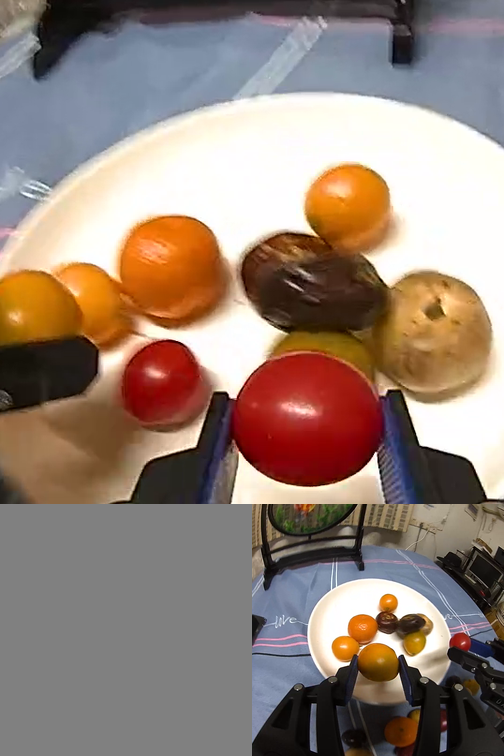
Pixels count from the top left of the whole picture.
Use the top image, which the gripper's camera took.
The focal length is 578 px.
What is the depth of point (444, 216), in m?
0.27
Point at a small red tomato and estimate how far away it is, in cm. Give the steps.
Location: (307, 418)
Opposite edges: (243, 387), (374, 453)
Span in the image = sqrt((374 - 243)^2 + (453 - 387)^2) = 147 px
True span: about 2.9 cm
Depth = focal length * true span / span in the image = 578 * 2.9 / 147 = 11.4 cm
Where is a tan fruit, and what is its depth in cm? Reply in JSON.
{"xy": [432, 334], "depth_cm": 19.3}
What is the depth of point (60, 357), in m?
0.15
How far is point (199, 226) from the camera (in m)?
0.24
